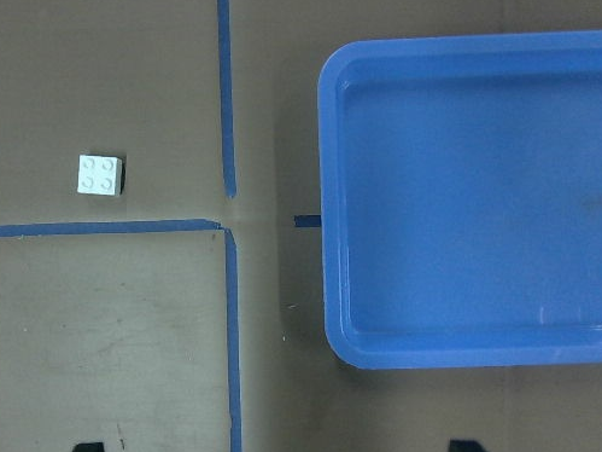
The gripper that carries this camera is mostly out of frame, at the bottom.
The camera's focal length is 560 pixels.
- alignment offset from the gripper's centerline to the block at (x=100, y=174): Left 13.1 centimeters, then up 8.2 centimeters
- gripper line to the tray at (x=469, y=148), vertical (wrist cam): Up 10.5 centimeters
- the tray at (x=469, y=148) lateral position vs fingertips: Right 18.5 centimeters
